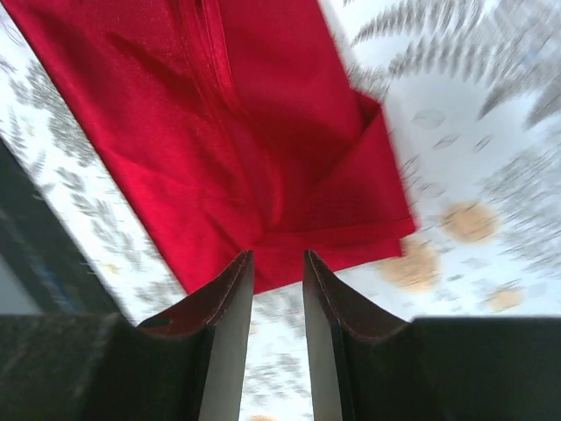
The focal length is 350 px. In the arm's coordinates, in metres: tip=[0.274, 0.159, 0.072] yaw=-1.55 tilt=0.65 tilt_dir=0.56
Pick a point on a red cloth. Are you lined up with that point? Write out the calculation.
Red cloth: at (216, 107)
Where the gripper would land, going straight down: (312, 219)
Offset right in the picture ≈ -0.057 m
Offset up in the picture ≈ 0.060 m
Picture right, in the arm's axes = (cos(yaw), sin(yaw)) = (cos(-1.55), sin(-1.55)) = (0.021, -1.000)
Picture up, in the arm's axes = (-sin(yaw), cos(yaw)) = (1.000, 0.021)
Move = offset right × picture right + offset up × picture up = -0.057 × (0.021, -1.000) + 0.060 × (1.000, 0.021) = (0.059, 0.058) m
New position = tip + move = (0.274, 0.159) + (0.059, 0.058) = (0.333, 0.217) m
Distance to move = √(0.059² + 0.058²) = 0.083 m
Lined up (within 0.02 m)? 0.083 ≥ 0.02, so no
